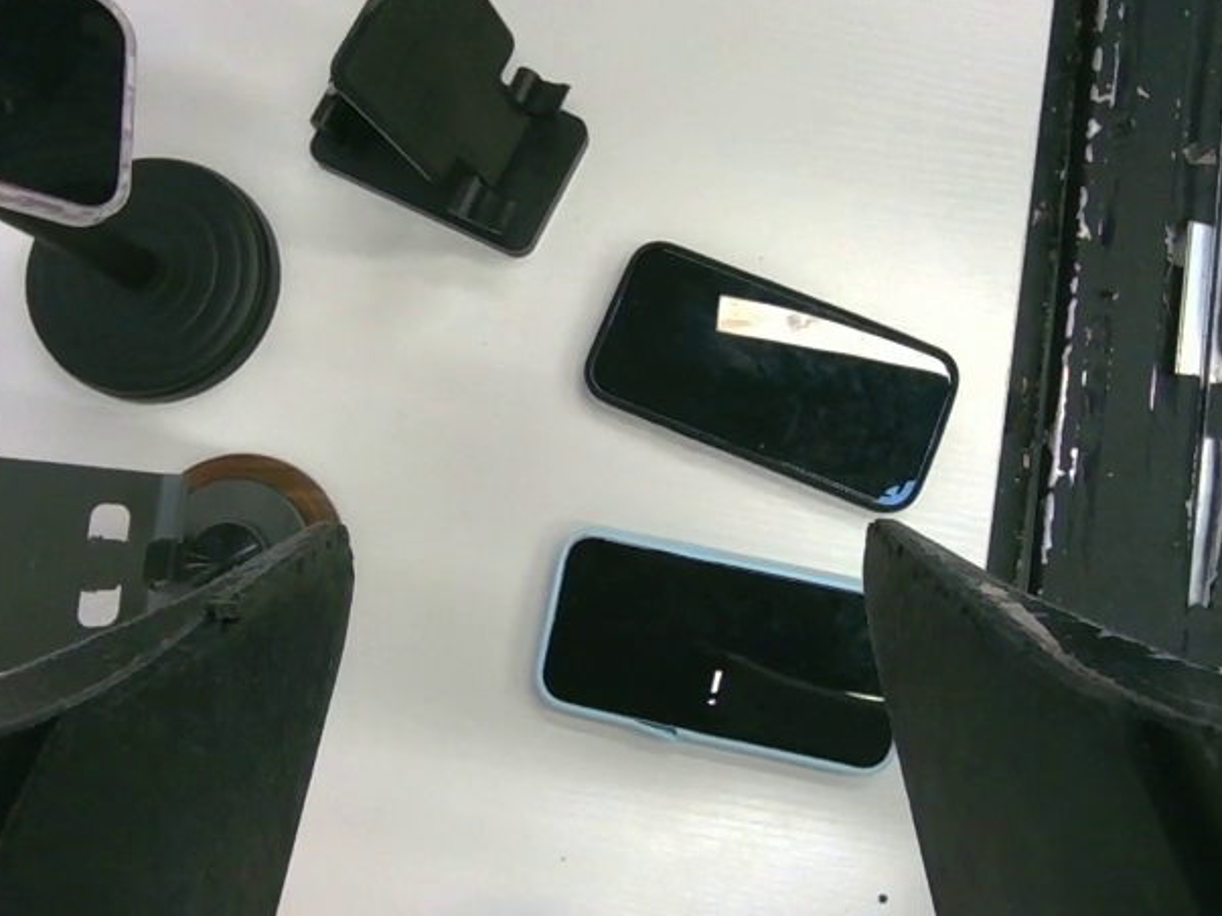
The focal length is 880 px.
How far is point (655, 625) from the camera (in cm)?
36.1
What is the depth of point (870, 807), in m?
0.360
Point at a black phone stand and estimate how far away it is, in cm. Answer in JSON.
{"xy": [157, 282], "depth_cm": 38.5}
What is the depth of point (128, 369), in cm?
38.3
